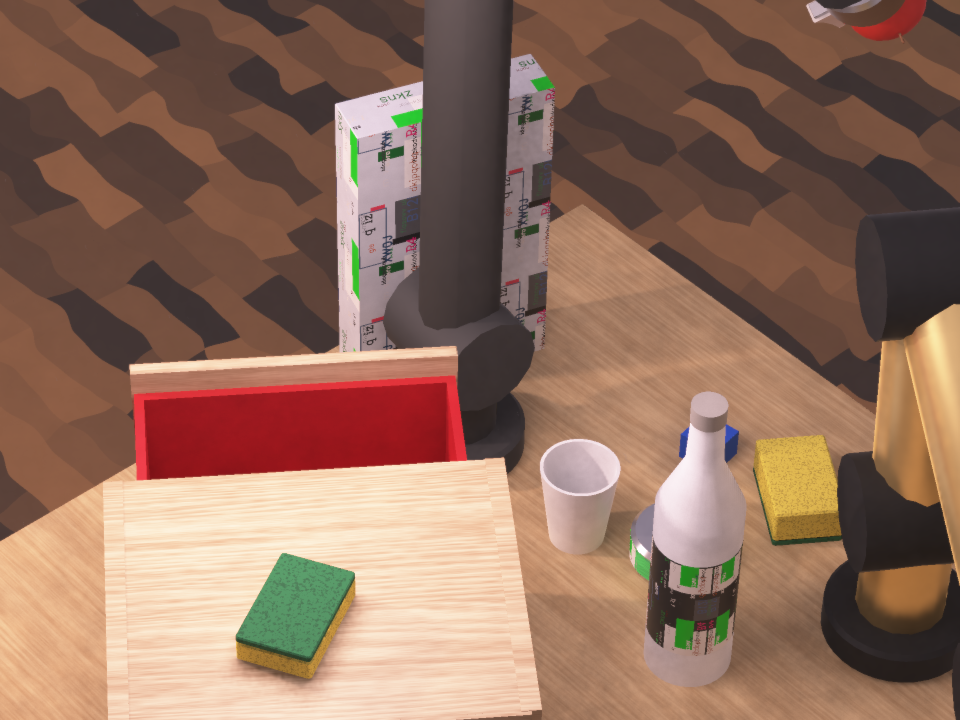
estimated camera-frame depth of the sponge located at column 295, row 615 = 2.4 metres
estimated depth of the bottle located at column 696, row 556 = 2.6 metres
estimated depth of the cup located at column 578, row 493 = 2.9 metres
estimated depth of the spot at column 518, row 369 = 2.9 metres
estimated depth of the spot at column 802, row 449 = 2.9 metres
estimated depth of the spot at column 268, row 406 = 2.7 metres
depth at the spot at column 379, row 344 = 3.0 metres
